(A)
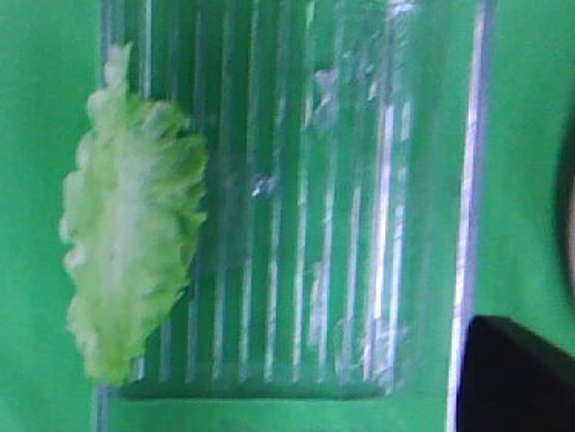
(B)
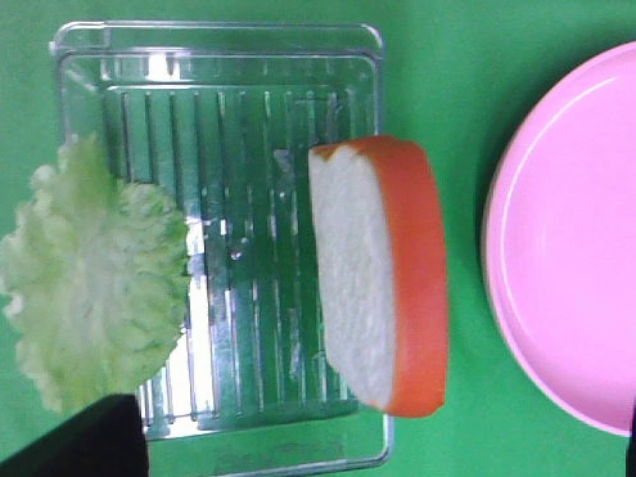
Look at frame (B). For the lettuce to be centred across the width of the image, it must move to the right.
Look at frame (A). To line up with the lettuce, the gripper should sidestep left.
